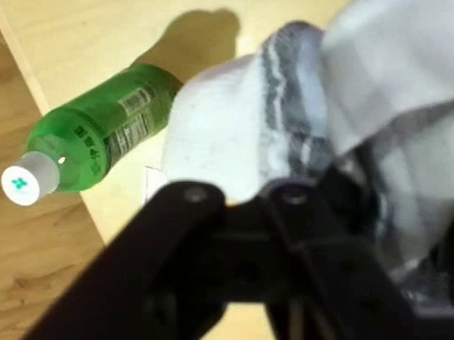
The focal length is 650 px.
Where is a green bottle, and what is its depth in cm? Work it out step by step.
Location: (102, 124)
Endpoints: (64, 104), (114, 164)
Apparent size = sqrt((114 - 64)^2 + (164 - 104)^2) = 78 px
True size ≈ 5.9 cm
Depth = focal length * true size / apparent size = 650 * 5.9 / 78 = 49.2 cm
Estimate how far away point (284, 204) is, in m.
0.121
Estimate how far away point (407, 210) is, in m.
0.136
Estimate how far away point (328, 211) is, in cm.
11.9
